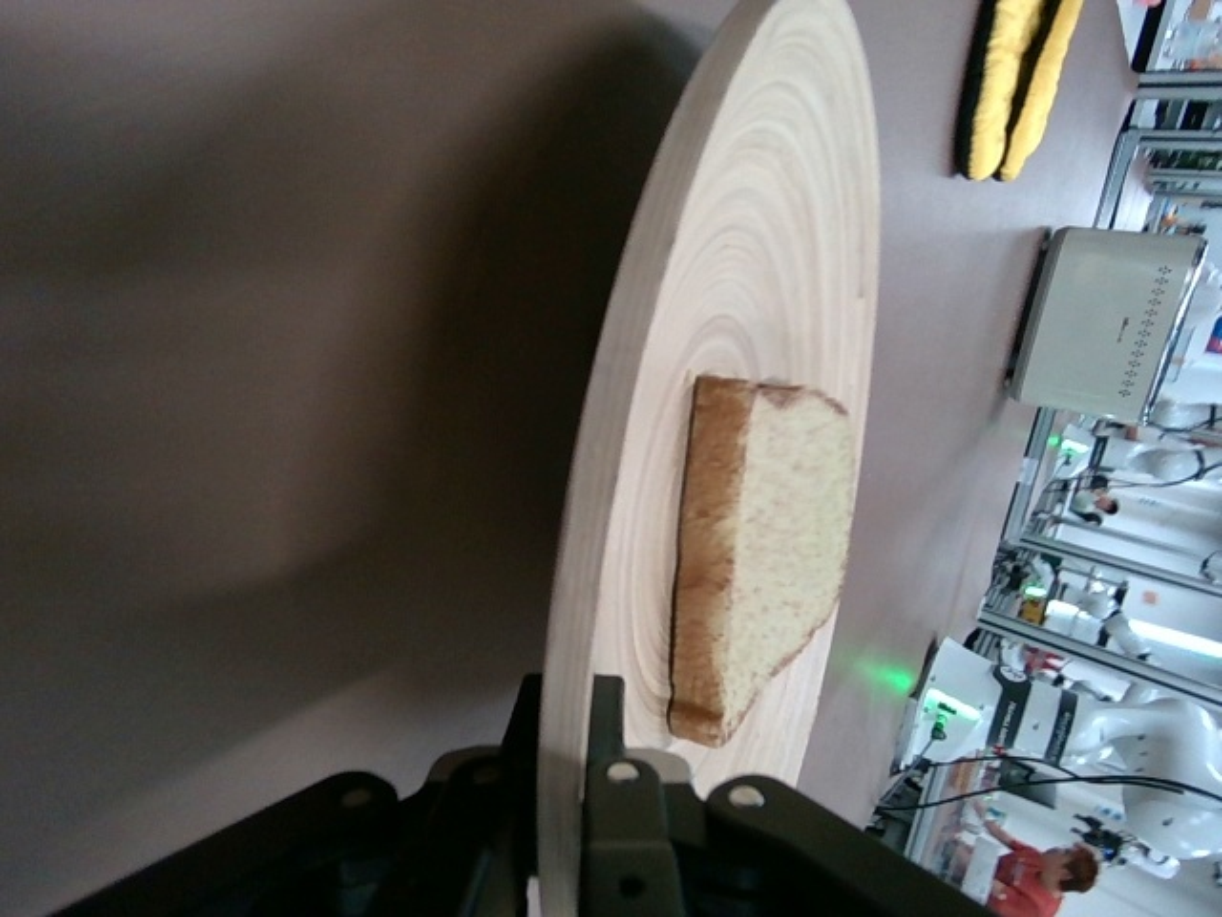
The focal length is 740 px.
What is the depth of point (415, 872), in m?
0.088
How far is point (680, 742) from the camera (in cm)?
24.6
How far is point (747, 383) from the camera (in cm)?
21.8
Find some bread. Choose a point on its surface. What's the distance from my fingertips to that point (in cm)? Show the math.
Where the fingertips would meet: pixel (570, 746), depth ≈ 16.4 cm
Bread: pixel (770, 476), depth ≈ 23.0 cm
Ahead = object depth − fingertip depth = 23.0 − 16.4 = 6.6 cm
Right of the fingertips ≈ 5.8 cm
Down from the fingertips ≈ -5.9 cm
Distance = √(ahead² + right² + down²) = √(6.6² + 5.8² + (-5.9)²) = 10.6 cm
